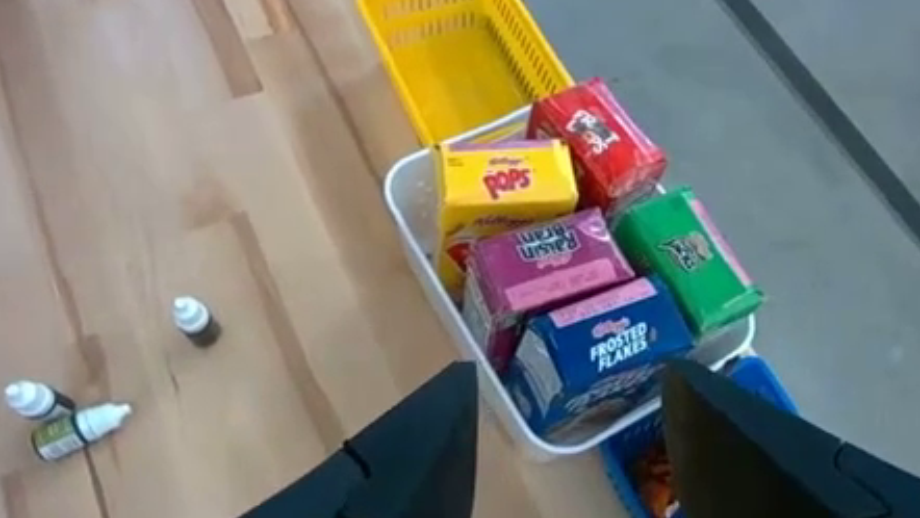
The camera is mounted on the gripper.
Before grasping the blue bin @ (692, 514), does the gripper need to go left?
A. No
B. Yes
A
